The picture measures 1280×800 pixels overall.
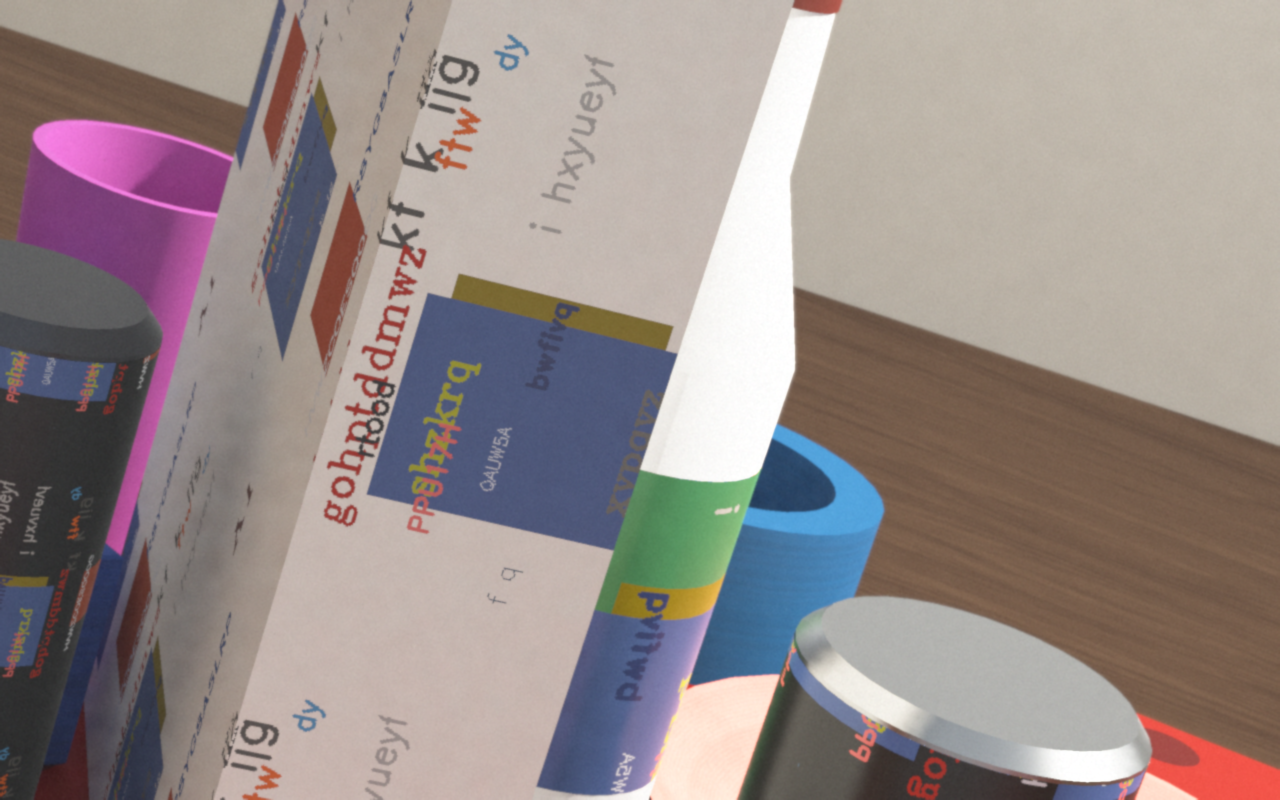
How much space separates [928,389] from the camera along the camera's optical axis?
4122mm

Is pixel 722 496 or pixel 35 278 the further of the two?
pixel 722 496

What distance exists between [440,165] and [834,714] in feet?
0.49

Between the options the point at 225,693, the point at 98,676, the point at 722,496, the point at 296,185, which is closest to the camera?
the point at 225,693

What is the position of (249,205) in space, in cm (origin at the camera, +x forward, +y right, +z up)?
(74.2, -8.3, 4.1)

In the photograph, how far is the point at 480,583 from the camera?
61.0 centimetres

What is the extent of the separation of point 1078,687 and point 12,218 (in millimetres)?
3059

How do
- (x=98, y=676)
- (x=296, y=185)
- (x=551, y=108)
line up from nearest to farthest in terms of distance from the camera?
1. (x=551, y=108)
2. (x=296, y=185)
3. (x=98, y=676)

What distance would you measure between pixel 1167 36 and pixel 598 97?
374.5cm

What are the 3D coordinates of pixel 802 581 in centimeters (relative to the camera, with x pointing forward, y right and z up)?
(94.4, 4.4, -4.9)

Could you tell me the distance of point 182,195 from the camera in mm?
894

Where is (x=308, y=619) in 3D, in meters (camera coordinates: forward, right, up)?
(0.607, -0.057, -0.038)

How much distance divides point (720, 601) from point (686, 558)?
19.8 cm

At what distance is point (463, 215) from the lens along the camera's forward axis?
0.59m

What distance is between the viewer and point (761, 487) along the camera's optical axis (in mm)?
1013

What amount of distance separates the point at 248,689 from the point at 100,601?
16.6 centimetres

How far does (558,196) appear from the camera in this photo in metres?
0.59

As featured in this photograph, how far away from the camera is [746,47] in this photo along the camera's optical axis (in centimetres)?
58.4

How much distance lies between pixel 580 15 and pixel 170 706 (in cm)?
18.5

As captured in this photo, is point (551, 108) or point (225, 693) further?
point (225, 693)

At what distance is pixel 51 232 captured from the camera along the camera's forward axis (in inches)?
33.22

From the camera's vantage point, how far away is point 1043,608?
349.2 cm
